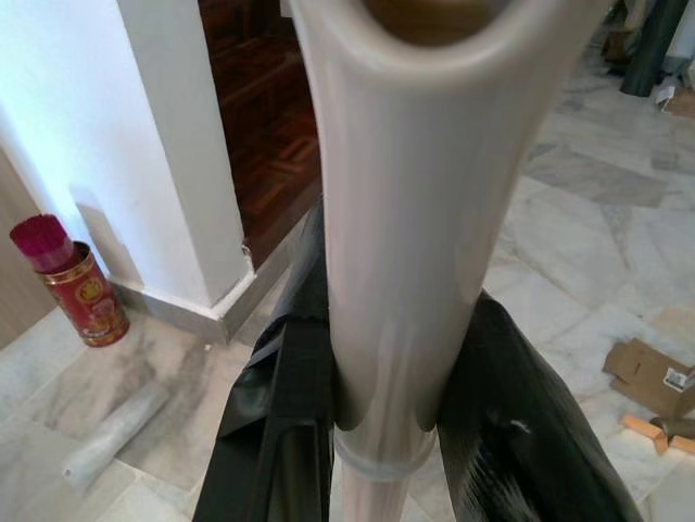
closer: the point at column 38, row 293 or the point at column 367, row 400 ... The point at column 367, row 400.
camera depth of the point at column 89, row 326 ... 98.3 centimetres.
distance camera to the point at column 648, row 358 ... 97.8 centimetres.
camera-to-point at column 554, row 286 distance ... 116.6 centimetres.
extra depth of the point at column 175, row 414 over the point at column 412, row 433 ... 81.6 centimetres.
